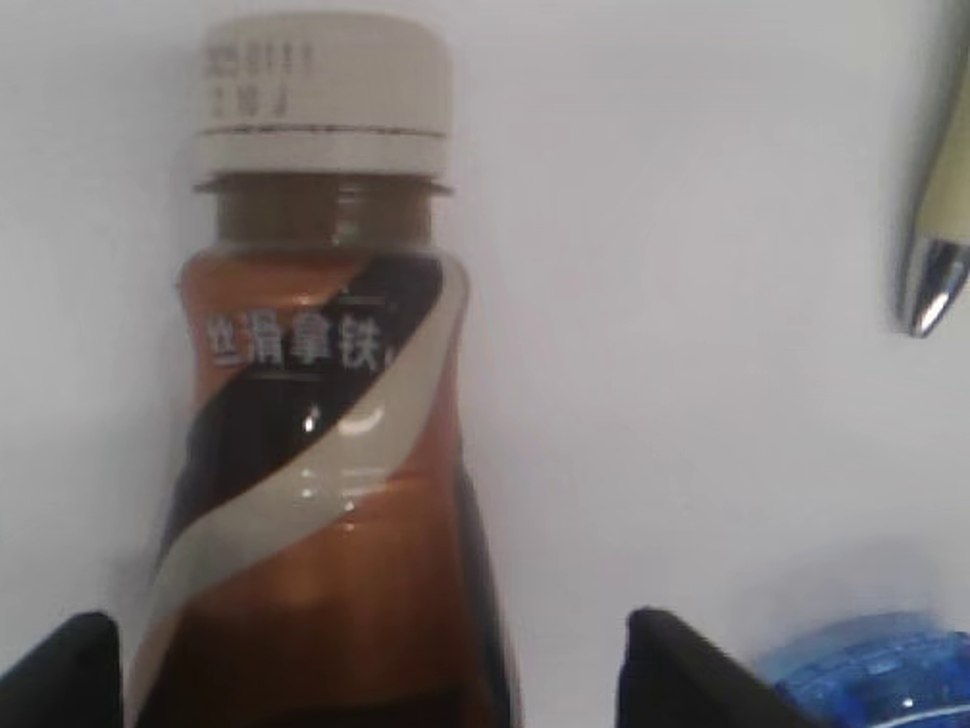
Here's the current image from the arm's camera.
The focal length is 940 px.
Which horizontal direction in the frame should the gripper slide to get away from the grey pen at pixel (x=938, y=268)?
Left.
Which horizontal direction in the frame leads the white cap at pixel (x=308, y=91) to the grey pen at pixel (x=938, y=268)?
Right.
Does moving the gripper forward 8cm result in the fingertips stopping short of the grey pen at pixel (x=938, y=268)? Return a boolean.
False
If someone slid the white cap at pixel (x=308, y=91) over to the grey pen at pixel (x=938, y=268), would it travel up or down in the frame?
Down.
